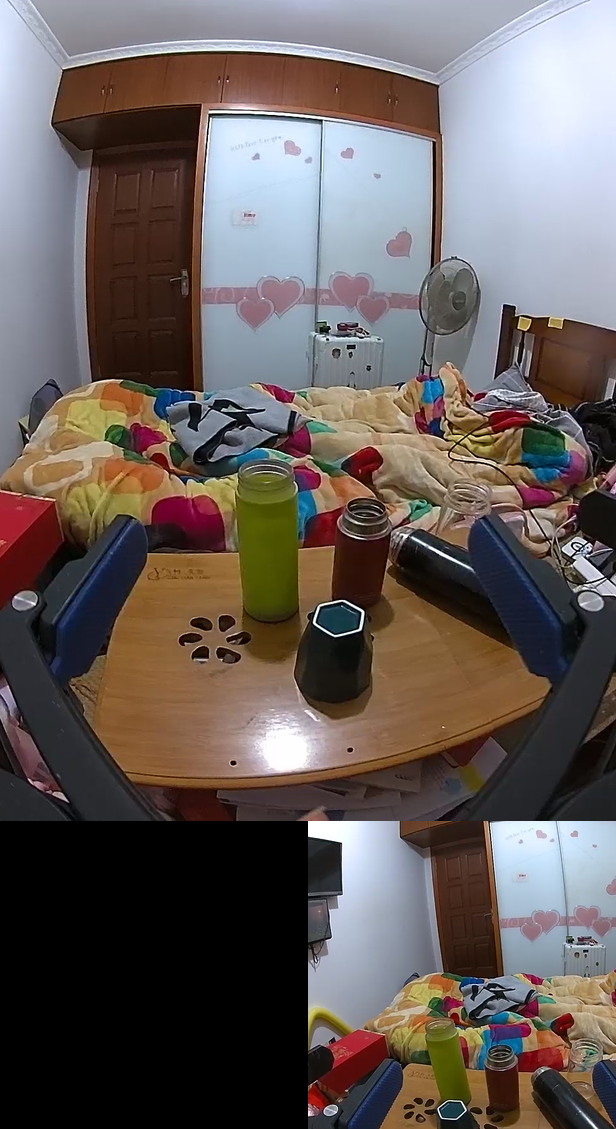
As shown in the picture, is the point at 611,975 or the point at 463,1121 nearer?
the point at 463,1121

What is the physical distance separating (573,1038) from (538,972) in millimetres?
1702

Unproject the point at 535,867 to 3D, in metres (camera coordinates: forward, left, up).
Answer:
(2.064, -0.714, 1.125)

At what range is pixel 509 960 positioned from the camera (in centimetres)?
240.2

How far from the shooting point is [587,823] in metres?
1.718

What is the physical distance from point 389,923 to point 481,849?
1.574 meters

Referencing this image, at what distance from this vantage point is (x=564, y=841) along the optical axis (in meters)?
1.873

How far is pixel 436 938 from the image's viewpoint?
126.55 inches

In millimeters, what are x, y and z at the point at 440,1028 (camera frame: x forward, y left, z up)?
(382, 38, -90)

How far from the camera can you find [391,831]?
7.027 ft

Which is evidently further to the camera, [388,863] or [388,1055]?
[388,863]

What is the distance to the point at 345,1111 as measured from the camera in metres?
0.073

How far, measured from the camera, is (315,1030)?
1.284 metres

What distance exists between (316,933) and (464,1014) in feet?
3.718

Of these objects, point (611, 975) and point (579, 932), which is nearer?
point (611, 975)

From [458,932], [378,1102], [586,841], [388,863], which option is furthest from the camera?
[458,932]

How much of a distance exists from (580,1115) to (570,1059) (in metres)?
0.124

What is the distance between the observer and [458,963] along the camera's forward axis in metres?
3.206

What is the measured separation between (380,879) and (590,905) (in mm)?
2135

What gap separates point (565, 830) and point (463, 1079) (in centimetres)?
246.7

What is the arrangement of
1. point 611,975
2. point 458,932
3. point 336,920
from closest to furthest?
1. point 611,975
2. point 336,920
3. point 458,932

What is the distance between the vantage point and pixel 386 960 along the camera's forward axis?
7.136 ft

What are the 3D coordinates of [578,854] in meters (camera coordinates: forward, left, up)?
(1.865, -1.123, 1.285)
